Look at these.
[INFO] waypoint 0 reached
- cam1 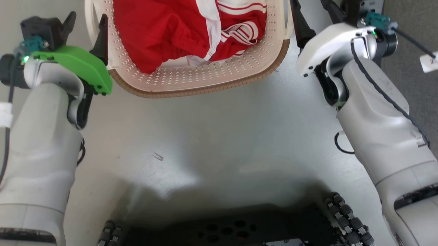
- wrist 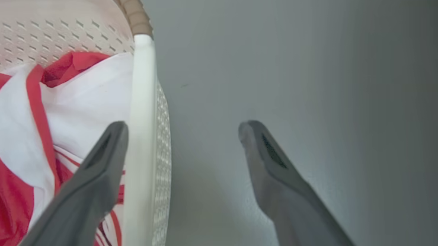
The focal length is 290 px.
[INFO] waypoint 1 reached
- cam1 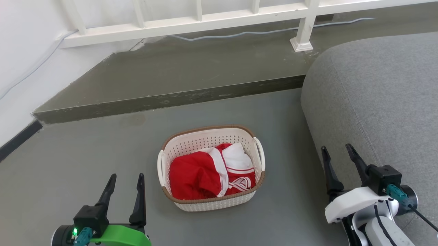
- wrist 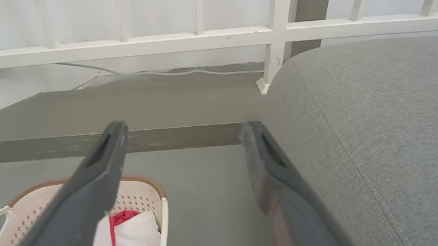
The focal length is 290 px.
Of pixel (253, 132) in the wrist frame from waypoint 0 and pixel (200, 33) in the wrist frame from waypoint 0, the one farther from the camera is pixel (200, 33) in the wrist frame from waypoint 0.
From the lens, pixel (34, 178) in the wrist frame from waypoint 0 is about 0.193 meters away.
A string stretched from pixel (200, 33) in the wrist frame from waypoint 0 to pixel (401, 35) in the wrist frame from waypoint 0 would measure 0.177 meters.
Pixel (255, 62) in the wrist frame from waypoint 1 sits 1.020 meters from the camera.
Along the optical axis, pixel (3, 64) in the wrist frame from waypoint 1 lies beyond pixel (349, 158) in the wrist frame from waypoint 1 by 0.383 meters.
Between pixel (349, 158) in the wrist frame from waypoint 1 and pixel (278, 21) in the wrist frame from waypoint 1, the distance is 0.525 meters.
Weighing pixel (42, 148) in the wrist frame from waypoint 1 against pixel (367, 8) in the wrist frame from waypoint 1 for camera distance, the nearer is pixel (42, 148) in the wrist frame from waypoint 1.
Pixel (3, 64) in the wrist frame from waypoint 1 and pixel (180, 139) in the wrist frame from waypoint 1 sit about 0.524 meters from each other.
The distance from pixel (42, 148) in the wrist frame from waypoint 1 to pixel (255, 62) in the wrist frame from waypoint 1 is 0.723 meters.
